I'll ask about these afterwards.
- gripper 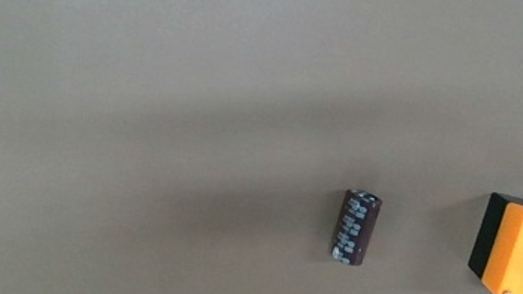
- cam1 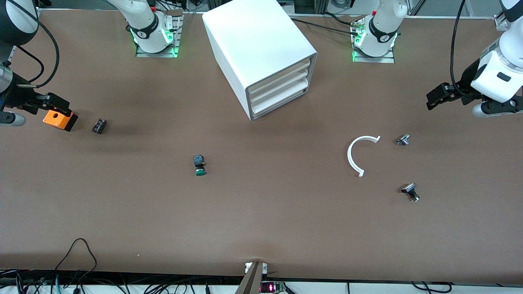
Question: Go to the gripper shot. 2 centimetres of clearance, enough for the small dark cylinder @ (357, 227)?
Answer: no

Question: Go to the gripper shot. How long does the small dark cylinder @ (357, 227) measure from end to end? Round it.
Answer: approx. 7 centimetres

